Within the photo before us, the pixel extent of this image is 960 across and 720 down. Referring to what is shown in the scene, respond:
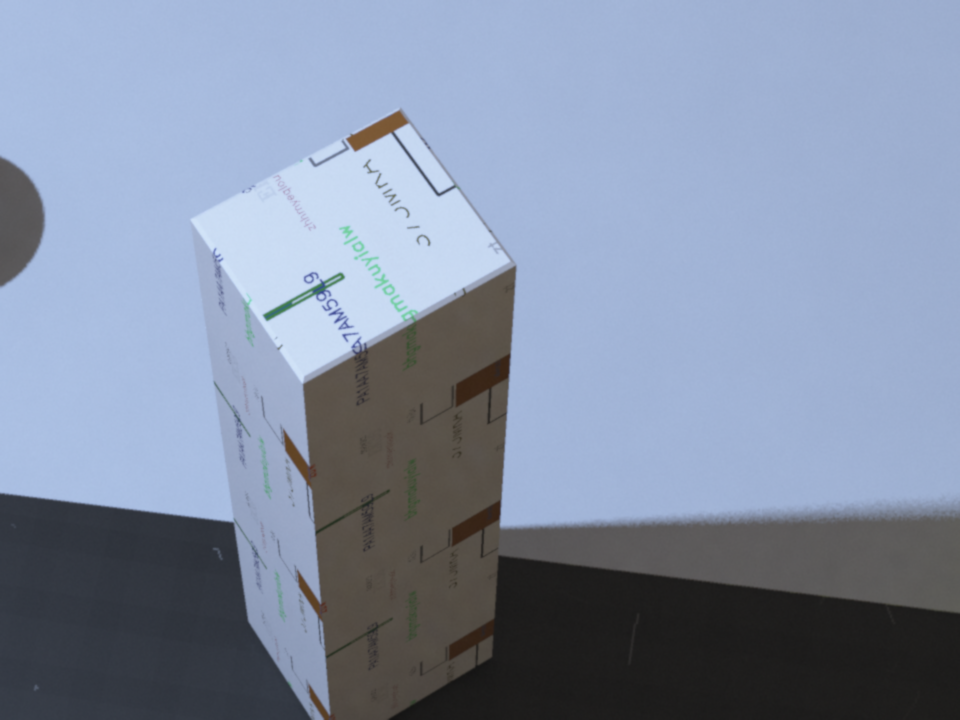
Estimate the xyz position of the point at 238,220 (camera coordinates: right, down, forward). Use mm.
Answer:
(-43, -25, 502)

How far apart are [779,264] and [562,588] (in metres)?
0.106

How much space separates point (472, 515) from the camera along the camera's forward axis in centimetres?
58.8

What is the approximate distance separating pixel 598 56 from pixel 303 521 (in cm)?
23.8

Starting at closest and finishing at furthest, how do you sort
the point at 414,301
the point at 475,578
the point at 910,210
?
the point at 414,301 → the point at 475,578 → the point at 910,210

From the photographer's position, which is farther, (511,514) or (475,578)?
(511,514)

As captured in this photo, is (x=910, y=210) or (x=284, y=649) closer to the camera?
(x=284, y=649)

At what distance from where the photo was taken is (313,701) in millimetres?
649

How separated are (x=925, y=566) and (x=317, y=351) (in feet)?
0.800

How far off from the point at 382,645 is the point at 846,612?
0.125 metres

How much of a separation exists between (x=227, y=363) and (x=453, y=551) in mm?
84

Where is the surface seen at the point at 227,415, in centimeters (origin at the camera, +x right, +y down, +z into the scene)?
(-5.1, 1.1, 56.6)

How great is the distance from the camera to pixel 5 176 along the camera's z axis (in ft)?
2.396

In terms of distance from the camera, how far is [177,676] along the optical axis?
67.0 cm

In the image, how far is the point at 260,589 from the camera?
2.088 feet

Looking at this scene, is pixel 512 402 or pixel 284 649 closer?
pixel 284 649

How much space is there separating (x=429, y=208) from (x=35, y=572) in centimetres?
21.7

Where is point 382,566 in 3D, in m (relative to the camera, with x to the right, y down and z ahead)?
(-0.020, 0.043, 0.582)

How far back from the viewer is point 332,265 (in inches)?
19.61

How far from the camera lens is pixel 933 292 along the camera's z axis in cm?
72.0

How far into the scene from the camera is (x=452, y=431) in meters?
0.545

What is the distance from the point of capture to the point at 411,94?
74.4 centimetres

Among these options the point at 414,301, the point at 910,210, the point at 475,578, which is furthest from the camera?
the point at 910,210
